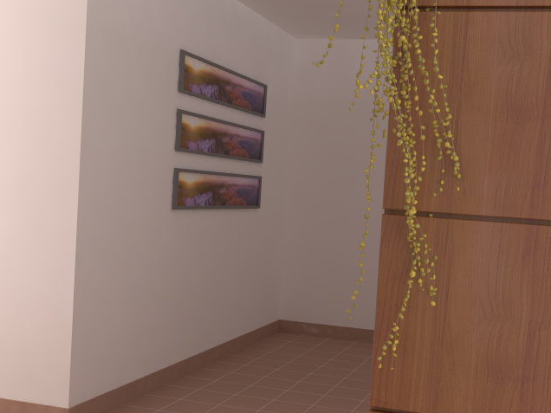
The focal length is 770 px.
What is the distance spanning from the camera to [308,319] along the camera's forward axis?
6.52 meters

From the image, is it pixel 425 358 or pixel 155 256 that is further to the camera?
pixel 155 256

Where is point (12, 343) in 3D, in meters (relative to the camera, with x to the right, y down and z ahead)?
(-1.29, 0.68, 3.91)

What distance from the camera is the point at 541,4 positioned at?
1.41 metres

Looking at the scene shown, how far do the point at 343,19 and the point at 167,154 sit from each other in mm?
1913

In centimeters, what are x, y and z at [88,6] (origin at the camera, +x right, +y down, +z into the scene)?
(-88, -95, 376)

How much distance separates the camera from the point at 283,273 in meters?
6.60

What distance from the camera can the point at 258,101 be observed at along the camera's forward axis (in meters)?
5.83

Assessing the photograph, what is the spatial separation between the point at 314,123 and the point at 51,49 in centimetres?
303

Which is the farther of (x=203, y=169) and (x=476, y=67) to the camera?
(x=203, y=169)

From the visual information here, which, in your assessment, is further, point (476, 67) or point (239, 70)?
point (239, 70)

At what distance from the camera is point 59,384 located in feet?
12.5

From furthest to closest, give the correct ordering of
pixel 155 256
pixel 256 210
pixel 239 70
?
pixel 256 210
pixel 239 70
pixel 155 256

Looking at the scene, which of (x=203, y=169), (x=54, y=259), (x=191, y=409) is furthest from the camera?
(x=203, y=169)

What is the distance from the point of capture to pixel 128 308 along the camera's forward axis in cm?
427

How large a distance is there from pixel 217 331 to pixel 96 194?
1815mm

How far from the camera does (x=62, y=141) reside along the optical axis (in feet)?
12.5

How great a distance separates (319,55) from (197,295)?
248 cm

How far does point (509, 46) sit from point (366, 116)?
494cm

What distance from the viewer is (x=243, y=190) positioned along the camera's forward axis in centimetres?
566

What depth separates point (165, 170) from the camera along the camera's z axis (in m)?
4.56

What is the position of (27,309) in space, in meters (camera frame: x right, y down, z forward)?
(-1.21, 0.51, 3.88)

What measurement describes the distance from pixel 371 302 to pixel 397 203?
4924 mm
